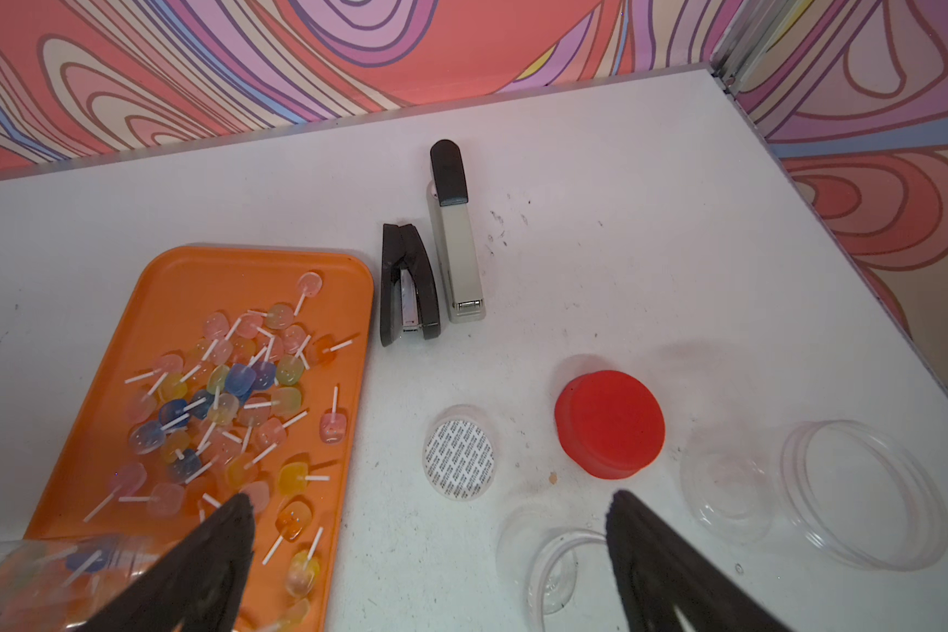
**Question:** Which direction, right or left, should a viewer glance to move from the beige stapler at <456, 243> over to the red lid in this picture?
**Answer:** Right

**Question:** If only the left half of the picture were kept, would the part of the orange tray at <183, 282> be cropped out?
**Answer:** No

**Question:** After turning the image a quarter turn clockwise, would the white printed liner sit above or below the red lid?
**Answer:** Above

